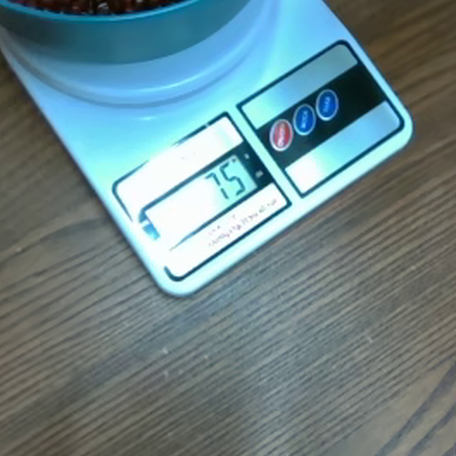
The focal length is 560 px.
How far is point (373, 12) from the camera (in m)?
0.32
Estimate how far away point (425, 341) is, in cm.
27.0
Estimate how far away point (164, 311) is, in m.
0.27
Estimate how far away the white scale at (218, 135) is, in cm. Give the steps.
Actual span ≈ 15.0 cm
Edges: (80, 167), (323, 2)
Span in the image = √((323 − 80)² + (167 − 2)²) = 294 px
Distance from the camera = focal length × actual span ÷ span in the image = 560 × 15.0 ÷ 294 = 28.6 cm
